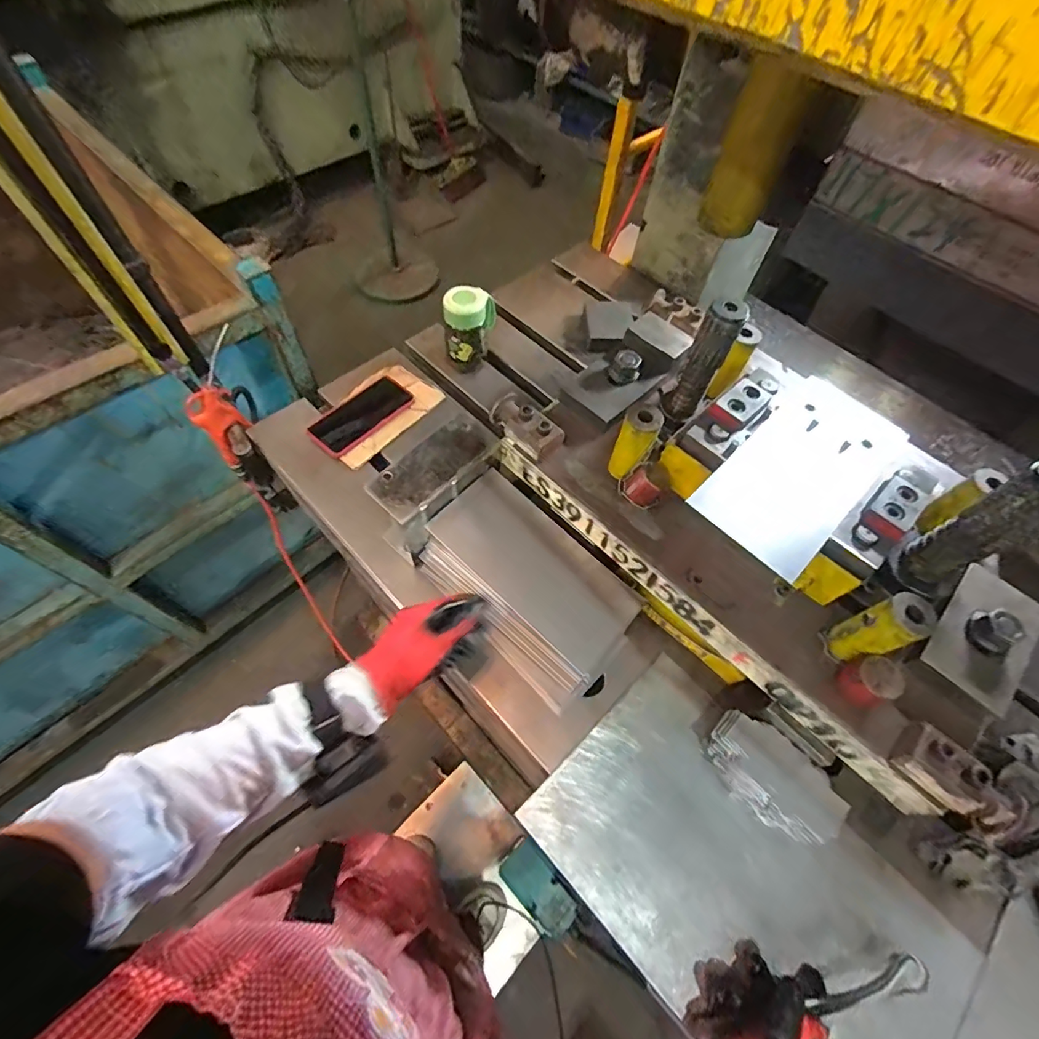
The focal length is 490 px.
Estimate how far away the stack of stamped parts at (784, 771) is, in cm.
52.9
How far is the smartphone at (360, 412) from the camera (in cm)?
76.7
